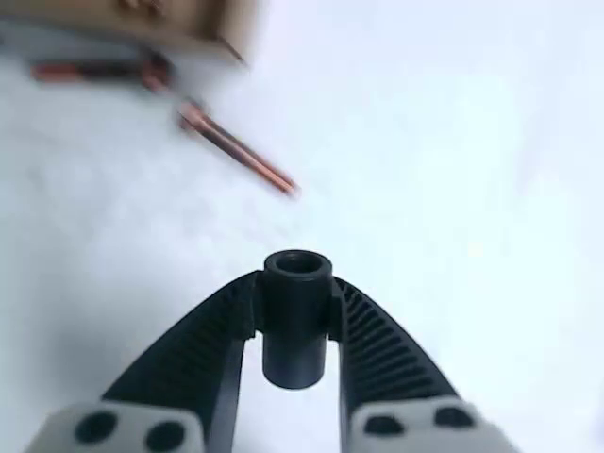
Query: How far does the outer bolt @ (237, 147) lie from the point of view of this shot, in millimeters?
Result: 220 mm.
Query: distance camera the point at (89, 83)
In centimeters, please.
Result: 22.6 cm.
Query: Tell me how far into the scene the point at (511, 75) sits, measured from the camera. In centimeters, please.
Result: 21.7 cm.
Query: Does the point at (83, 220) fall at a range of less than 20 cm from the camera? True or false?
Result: False.
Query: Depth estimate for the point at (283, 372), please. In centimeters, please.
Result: 13.5 cm.
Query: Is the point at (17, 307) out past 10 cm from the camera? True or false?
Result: True.
